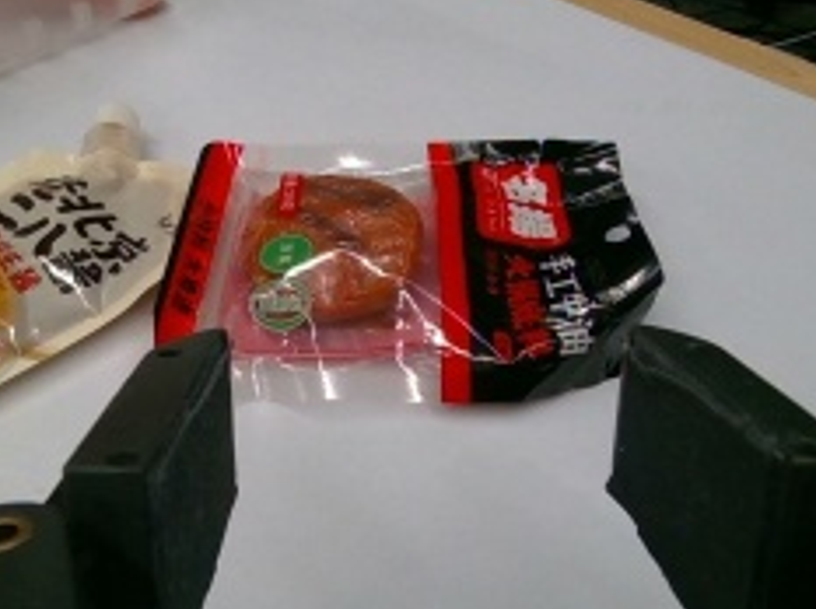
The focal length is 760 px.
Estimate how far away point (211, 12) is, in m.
0.390
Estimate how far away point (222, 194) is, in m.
0.271
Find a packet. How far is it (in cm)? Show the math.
Location: (432, 271)
Endpoints: (169, 271), (660, 271)
Size in the image = 660 - 169 = 491 px
Physical size: about 14.9 cm
Depth = focal length * physical size / size in the image = 760 * 14.9 / 491 = 23.1 cm
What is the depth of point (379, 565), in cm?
19.2
